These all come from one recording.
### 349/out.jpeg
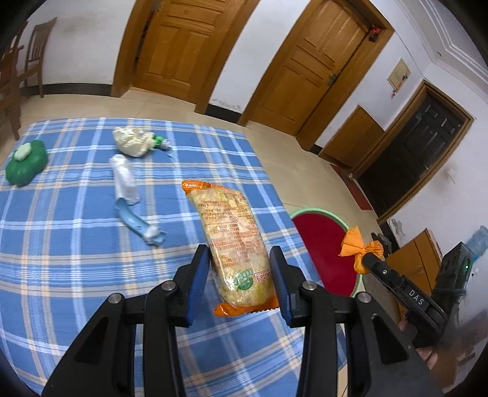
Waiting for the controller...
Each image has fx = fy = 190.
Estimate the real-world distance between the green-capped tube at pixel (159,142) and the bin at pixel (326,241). 46.4 centimetres
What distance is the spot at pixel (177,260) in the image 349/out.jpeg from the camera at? 20.1 centimetres
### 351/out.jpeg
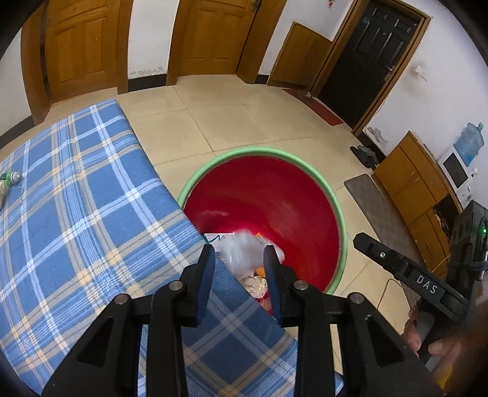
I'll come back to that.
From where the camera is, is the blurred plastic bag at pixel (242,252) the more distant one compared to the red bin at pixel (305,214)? Yes
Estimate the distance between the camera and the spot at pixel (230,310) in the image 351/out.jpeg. 13.4 centimetres
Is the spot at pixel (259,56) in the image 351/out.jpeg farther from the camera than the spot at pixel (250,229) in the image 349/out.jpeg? Yes
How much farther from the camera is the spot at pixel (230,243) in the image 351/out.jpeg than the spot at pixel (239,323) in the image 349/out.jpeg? 23.2 centimetres
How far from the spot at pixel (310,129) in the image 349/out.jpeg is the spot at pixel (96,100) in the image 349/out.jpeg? 237.9 centimetres
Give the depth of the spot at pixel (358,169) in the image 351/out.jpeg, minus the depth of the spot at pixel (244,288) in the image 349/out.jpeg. 129.4 centimetres
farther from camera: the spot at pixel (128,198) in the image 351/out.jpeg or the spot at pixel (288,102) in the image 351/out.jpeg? The spot at pixel (288,102) in the image 351/out.jpeg
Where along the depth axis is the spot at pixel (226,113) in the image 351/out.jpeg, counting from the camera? 129.3 centimetres
